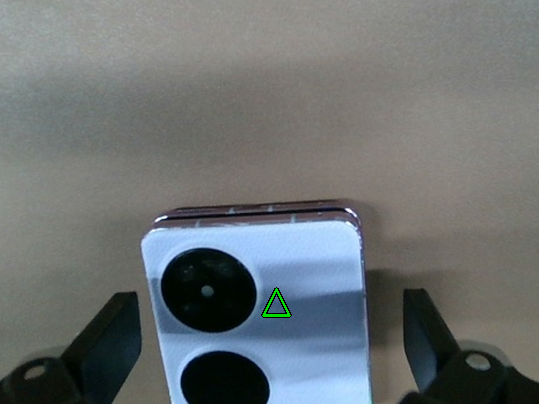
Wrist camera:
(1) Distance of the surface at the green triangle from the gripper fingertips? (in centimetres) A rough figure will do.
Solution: roughly 2 centimeters
